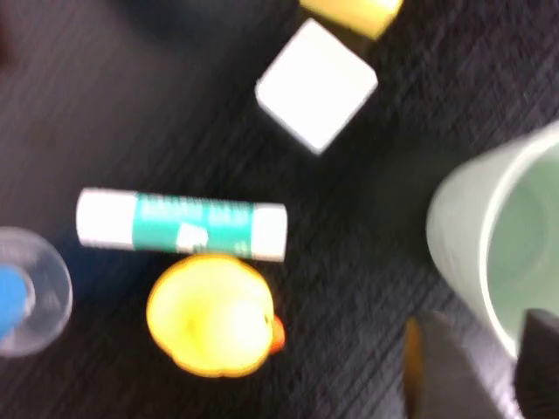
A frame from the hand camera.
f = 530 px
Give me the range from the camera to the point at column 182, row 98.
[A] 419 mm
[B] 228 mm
B
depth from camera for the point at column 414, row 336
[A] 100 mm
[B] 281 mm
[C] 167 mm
A
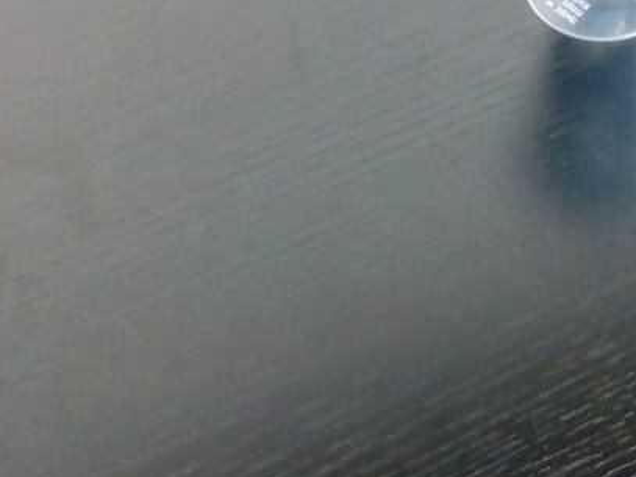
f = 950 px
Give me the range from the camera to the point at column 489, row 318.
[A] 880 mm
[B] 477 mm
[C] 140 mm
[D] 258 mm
D
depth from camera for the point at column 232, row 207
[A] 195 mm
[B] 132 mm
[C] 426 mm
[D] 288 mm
D
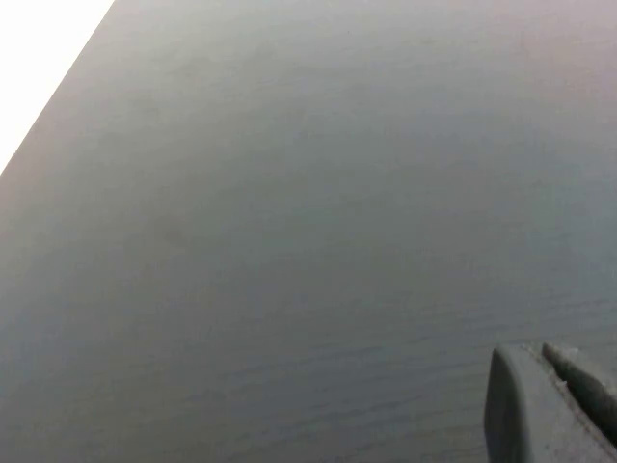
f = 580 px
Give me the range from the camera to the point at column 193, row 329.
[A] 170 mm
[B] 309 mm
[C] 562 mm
A
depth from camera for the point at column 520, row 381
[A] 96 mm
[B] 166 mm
A
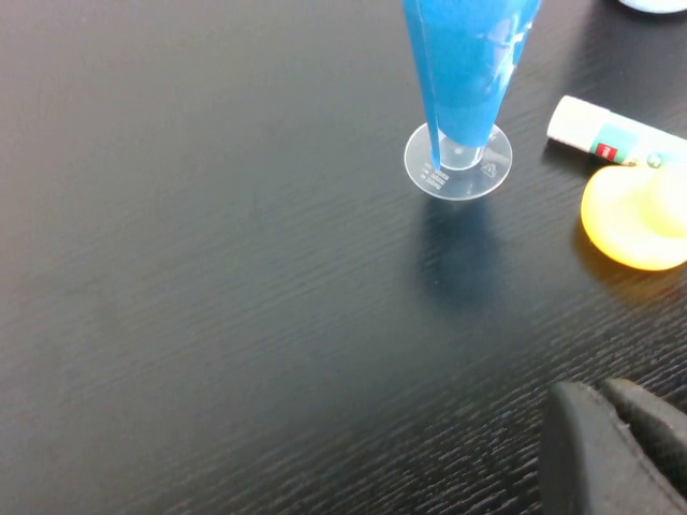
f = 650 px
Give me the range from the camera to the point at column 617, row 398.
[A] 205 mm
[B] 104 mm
B
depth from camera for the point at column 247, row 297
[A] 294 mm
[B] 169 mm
A
